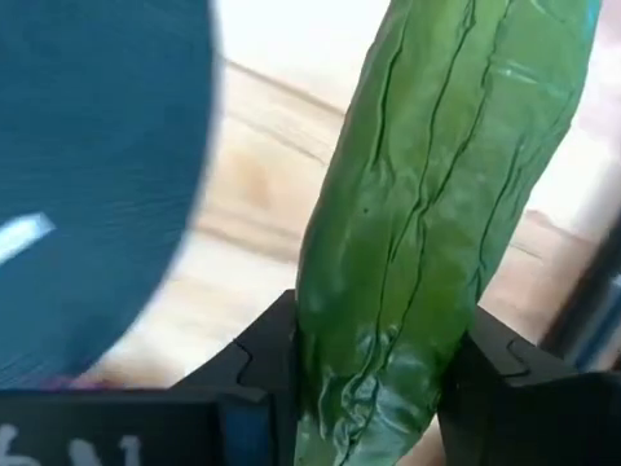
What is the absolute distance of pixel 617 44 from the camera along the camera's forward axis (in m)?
0.19

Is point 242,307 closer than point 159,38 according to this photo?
No

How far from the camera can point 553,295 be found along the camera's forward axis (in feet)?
0.77

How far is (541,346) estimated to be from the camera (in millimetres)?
244

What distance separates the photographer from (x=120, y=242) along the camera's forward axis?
0.19 meters

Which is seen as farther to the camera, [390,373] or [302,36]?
[302,36]

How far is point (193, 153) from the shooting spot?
180 mm

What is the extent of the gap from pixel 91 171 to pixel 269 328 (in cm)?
13.5

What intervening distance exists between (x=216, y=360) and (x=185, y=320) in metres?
0.15

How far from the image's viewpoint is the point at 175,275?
0.20 metres

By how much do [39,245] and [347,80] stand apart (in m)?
0.15

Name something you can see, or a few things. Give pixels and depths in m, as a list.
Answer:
- long wrinkled green vegetable (440, 194): 0.069 m

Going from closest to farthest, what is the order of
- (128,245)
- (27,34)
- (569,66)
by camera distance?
(569,66) < (27,34) < (128,245)

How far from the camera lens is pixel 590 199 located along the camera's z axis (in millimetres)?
218

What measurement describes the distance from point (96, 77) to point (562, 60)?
6.40 inches

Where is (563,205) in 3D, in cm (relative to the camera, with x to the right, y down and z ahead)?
(13.2, -1.4, 21.6)

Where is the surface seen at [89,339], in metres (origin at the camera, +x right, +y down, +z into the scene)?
(-0.106, 0.051, 0.200)

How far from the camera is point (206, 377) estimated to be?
62 millimetres
